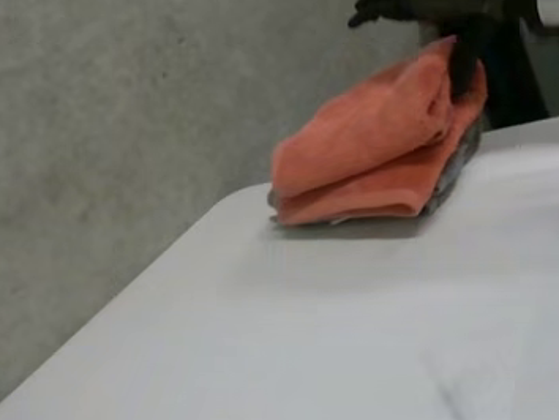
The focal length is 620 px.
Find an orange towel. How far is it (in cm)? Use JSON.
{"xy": [368, 158], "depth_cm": 59.7}
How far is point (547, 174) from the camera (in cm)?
58.2
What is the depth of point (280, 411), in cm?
43.1
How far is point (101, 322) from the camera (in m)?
0.722
